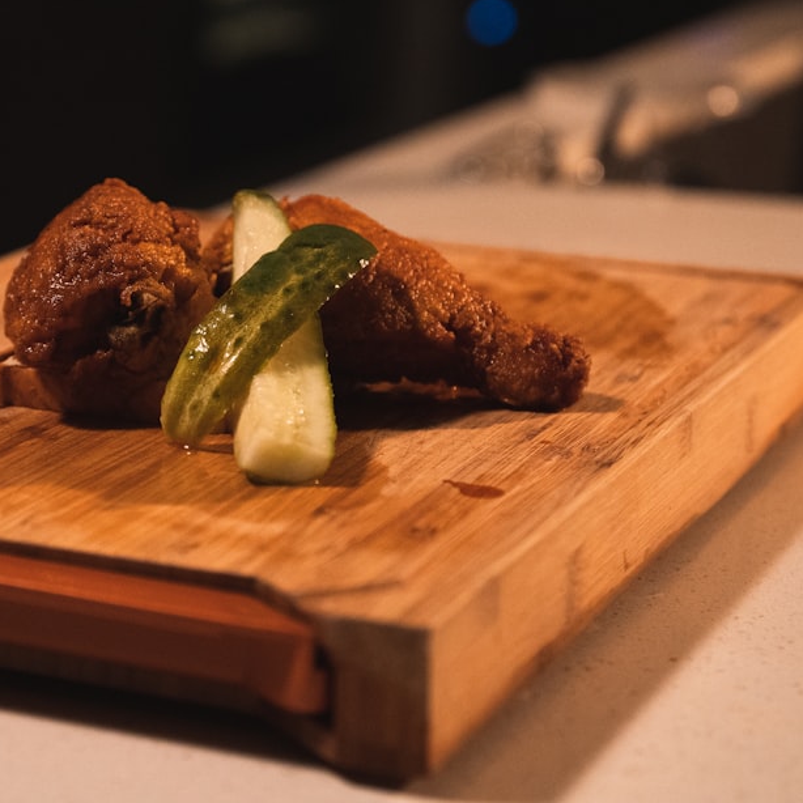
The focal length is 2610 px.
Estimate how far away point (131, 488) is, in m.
0.681
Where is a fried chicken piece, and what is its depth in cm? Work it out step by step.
Position in the image: (428, 321)
Edge pixels: (224, 226), (580, 394)
Apparent span = sqrt((580 - 224)**2 + (394 - 226)**2) = 394 px
Actual span ~ 11.2 cm
Distance from the camera = focal length * actual span / apparent span = 2610 * 11.2 / 394 = 74.2 cm
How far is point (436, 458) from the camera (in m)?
0.702
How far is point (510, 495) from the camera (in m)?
0.671
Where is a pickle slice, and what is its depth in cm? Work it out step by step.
Position in the image: (287, 378)
Edge pixels: (258, 192), (294, 483)
Apparent span = sqrt((294 - 258)**2 + (483 - 192)**2) = 293 px
Actual span ~ 7.8 cm
Distance from the camera = focal length * actual span / apparent span = 2610 * 7.8 / 293 = 69.5 cm
